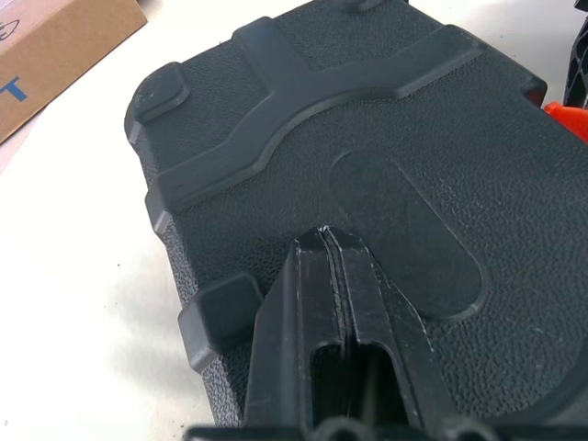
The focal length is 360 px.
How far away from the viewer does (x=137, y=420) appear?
4.45 inches

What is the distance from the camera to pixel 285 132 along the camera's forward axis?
12.3cm

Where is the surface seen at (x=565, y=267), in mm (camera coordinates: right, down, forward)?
(65, 11, 85)

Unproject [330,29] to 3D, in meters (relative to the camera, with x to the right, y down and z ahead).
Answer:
(0.015, -0.078, 0.146)

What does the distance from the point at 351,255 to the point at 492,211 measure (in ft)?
0.150

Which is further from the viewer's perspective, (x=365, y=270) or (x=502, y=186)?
(x=502, y=186)

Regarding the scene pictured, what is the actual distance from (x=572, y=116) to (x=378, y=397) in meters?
0.105

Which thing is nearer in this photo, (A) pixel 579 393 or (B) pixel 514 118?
(A) pixel 579 393

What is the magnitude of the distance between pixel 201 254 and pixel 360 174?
0.177 ft

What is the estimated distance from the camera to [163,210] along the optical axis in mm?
120

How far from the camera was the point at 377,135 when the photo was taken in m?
0.115

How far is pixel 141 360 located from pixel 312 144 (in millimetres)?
93

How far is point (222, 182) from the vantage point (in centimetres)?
11.8

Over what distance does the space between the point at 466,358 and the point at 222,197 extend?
82 mm

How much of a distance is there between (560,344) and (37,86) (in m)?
0.251

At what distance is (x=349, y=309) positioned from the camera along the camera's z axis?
0.206ft

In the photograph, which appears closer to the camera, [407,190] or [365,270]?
[365,270]

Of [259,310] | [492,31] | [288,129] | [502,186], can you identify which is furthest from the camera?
[492,31]

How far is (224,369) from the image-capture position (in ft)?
0.296

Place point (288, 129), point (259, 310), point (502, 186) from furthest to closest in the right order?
1. point (288, 129)
2. point (502, 186)
3. point (259, 310)

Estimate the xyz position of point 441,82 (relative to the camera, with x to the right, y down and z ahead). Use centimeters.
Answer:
(5.0, -4.7, 12.1)

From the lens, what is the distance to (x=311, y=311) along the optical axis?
62 millimetres

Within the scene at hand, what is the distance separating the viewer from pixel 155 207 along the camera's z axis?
12.4 centimetres
